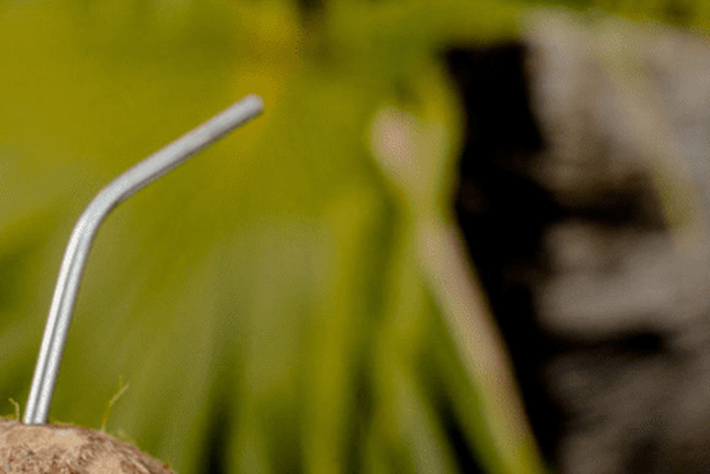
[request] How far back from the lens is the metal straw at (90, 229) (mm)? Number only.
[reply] 483
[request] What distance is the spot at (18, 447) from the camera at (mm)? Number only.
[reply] 457
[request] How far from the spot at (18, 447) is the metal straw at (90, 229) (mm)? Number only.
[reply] 69
